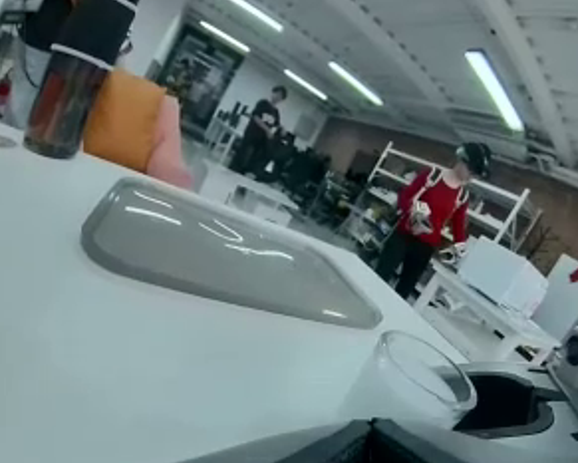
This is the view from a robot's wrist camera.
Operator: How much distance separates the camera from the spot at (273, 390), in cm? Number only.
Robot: 20.3
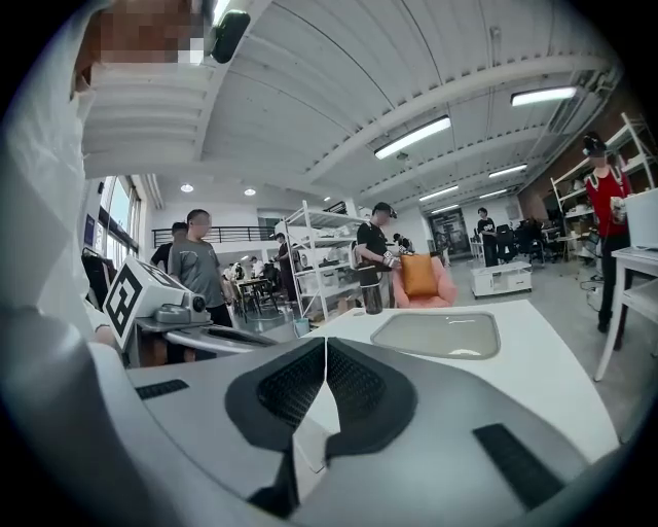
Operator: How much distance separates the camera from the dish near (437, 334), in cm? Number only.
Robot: 38.8
